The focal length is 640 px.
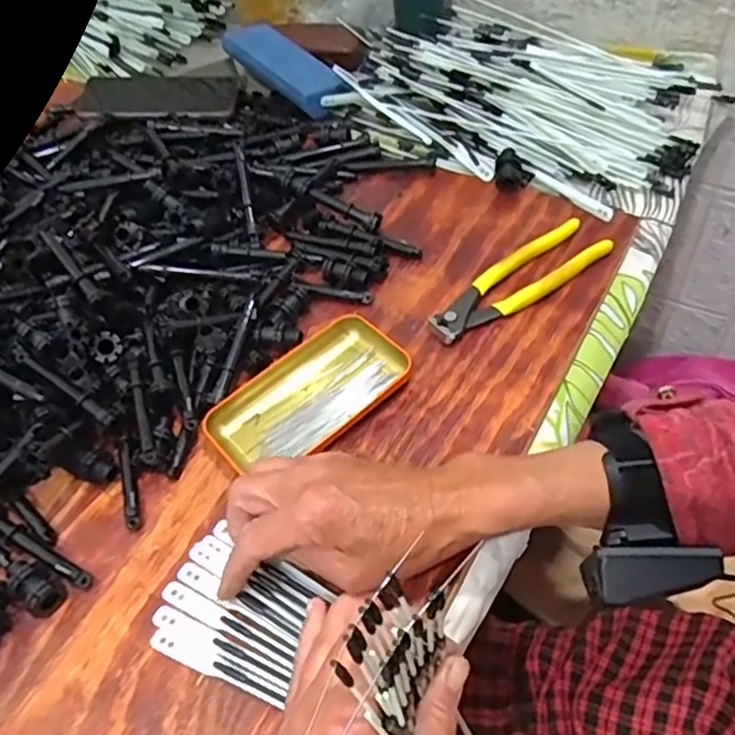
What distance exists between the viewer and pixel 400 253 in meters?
0.554

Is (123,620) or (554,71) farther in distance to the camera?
(554,71)

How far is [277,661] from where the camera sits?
35.5 centimetres

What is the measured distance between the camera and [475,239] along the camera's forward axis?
57.1 cm

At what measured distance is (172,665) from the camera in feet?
1.195

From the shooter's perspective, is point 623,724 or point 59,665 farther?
point 623,724

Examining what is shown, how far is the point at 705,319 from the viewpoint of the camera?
943 mm

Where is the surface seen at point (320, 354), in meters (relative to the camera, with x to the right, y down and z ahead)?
(-0.036, -0.010, 0.489)

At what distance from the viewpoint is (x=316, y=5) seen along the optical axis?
839 mm

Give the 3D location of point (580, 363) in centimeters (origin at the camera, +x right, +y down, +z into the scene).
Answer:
(16.1, -0.3, 48.5)

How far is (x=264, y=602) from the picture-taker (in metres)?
0.374

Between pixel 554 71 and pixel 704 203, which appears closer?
pixel 554 71

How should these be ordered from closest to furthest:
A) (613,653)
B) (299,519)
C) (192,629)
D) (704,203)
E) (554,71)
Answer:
(299,519) → (192,629) → (613,653) → (554,71) → (704,203)

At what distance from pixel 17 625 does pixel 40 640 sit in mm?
19

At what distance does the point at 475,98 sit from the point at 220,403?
393mm

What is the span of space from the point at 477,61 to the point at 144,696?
2.059ft

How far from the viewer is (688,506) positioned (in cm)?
33.4

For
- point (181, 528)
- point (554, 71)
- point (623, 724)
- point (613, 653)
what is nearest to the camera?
point (181, 528)

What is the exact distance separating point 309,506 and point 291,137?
45.3 cm

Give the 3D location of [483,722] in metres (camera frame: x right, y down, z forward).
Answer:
(0.096, 0.296, 0.533)

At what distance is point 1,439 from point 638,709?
0.488 m

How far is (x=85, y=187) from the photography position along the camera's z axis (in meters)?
0.589

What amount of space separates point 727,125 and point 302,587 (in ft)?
2.276
